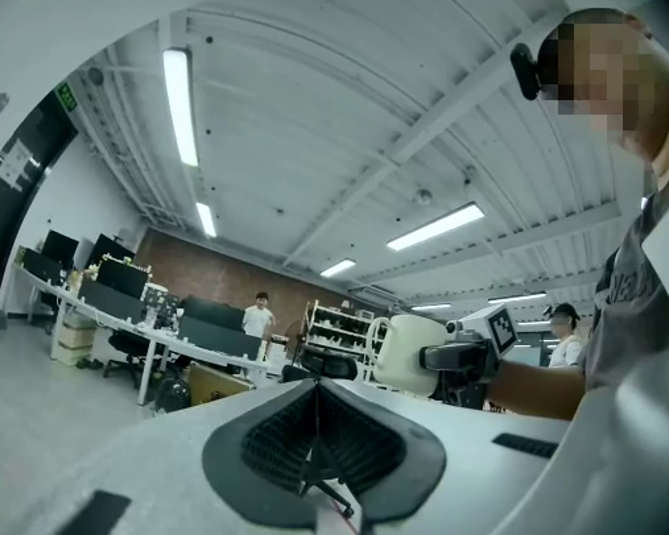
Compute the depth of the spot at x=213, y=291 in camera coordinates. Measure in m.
Roughly 4.08 m.
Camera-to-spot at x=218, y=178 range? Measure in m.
Roughly 2.49 m.
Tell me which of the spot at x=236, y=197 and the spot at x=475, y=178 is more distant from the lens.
The spot at x=236, y=197.
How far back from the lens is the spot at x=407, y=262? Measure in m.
Roughly 3.94 m.
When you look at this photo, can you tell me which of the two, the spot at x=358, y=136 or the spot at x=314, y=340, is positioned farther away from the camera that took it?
The spot at x=314, y=340.
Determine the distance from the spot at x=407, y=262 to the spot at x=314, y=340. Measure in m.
Roughly 2.78 m.
